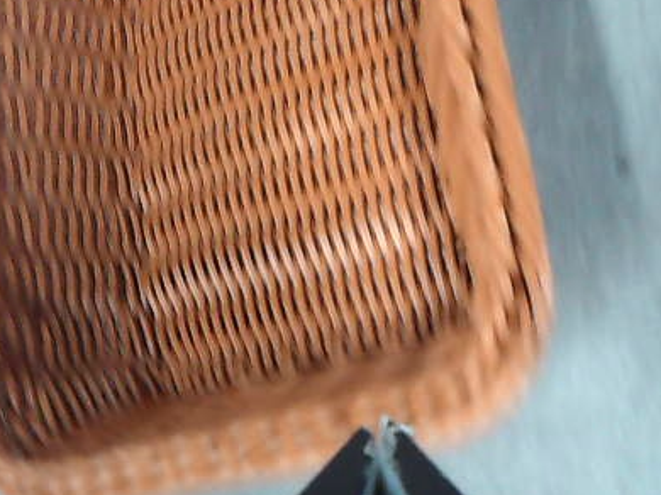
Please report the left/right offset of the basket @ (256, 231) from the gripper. 48 millimetres left
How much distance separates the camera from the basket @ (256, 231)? about 283 millimetres
